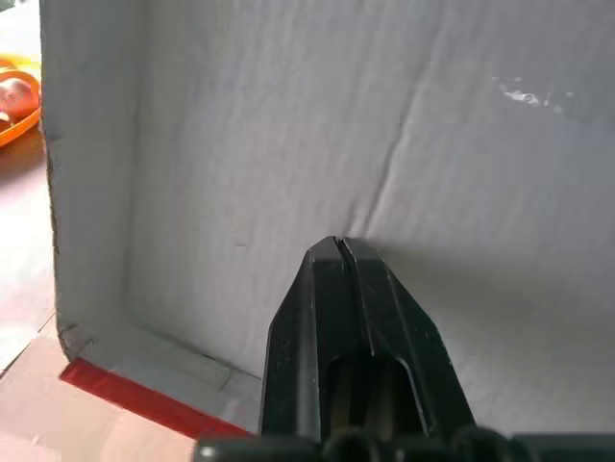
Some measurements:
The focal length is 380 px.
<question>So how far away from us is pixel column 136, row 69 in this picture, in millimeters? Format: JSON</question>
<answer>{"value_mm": 97}</answer>
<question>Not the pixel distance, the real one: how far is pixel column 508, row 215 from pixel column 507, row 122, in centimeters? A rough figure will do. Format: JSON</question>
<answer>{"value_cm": 2}</answer>
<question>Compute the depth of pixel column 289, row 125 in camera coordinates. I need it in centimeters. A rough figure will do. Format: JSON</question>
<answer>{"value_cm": 9}</answer>
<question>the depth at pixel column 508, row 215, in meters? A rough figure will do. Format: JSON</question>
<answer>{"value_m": 0.09}</answer>
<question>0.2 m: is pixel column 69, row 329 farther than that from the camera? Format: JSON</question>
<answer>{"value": false}</answer>
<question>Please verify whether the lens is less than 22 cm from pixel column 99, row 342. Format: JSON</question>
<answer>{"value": true}</answer>
